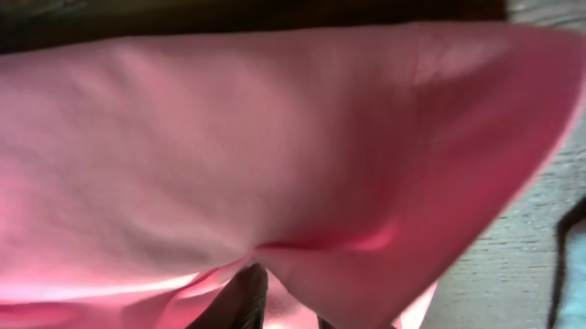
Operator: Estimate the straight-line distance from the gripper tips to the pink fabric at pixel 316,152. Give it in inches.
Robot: 1.8in
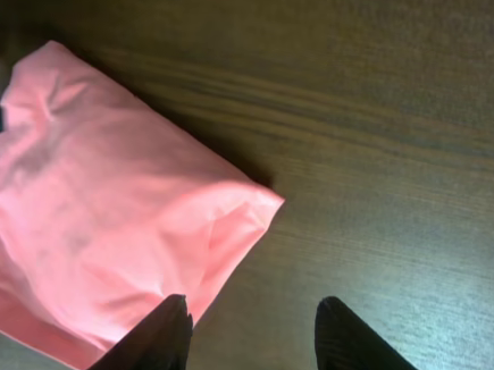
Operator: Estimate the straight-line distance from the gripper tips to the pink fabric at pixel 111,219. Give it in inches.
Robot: 6.0in
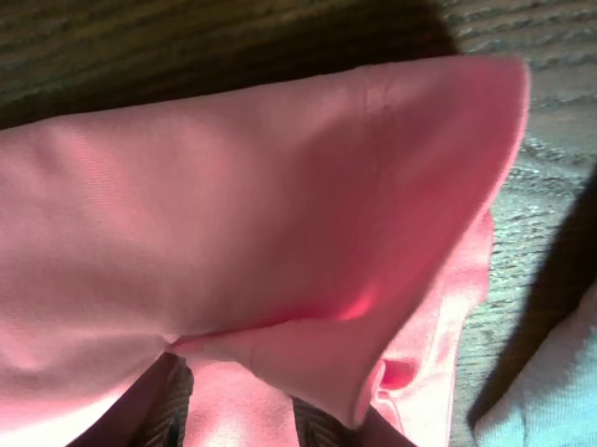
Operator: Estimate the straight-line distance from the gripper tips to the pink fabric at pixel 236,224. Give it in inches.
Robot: 1.5in
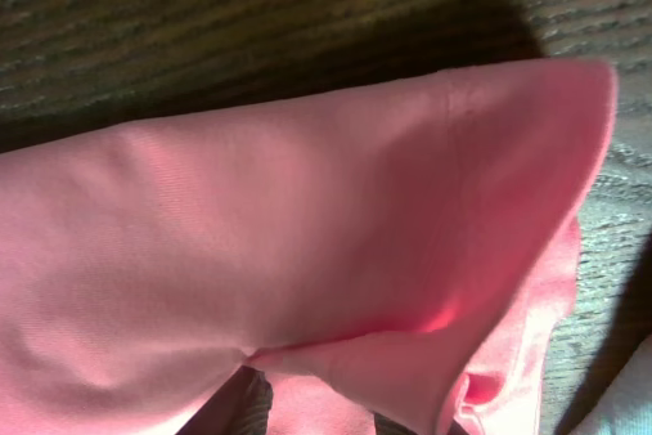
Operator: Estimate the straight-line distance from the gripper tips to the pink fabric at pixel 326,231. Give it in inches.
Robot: 1.5in
